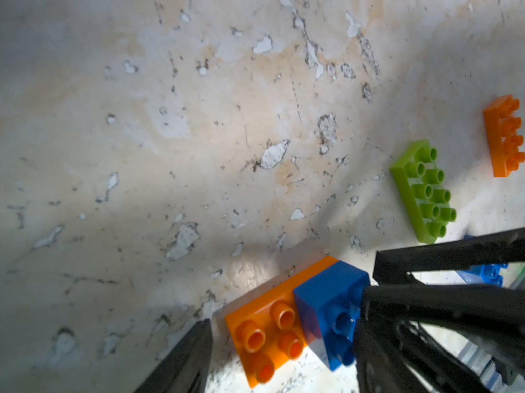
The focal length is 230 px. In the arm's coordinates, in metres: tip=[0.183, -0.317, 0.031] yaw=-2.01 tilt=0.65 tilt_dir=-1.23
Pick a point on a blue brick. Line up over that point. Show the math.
Blue brick: at (330, 297)
Spot straight below the gripper: (276, 322)
Error right in the image ≈ 0.019 m
Error up in the image ≈ 0.012 m
Image right, in the arm's axes = (cos(yaw), sin(yaw)) = (cos(-2.01), sin(-2.01)) = (-0.425, -0.905)
Image up, in the arm's axes = (-sin(yaw), cos(yaw)) = (0.905, -0.425)
Move = error right × image right + error up × image up = 0.019 × (-0.425, -0.905) + 0.012 × (0.905, -0.425) = (0.003, -0.022) m
New position = tip + move = (0.183, -0.317) + (0.003, -0.022) = (0.186, -0.339) m
Distance to move = √(0.003² + (-0.022)²) = 0.022 m
Lined up already (within 0.02 m)? 0.022 ≥ 0.02, so no
